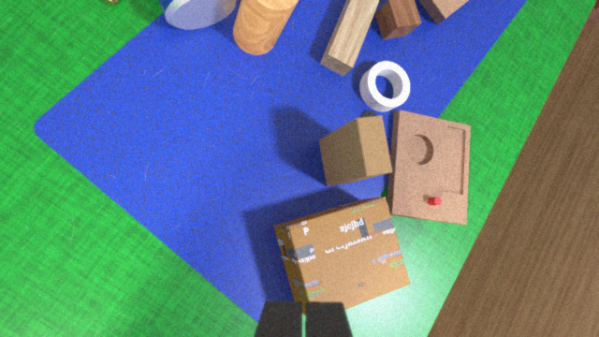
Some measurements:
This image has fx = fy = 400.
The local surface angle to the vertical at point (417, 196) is 90 degrees.
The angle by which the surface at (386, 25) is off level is 90 degrees.
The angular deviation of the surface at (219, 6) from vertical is 0 degrees.
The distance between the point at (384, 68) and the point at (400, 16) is 5.6 centimeters.
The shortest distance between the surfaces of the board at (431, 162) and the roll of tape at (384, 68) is 0.4 centimeters.
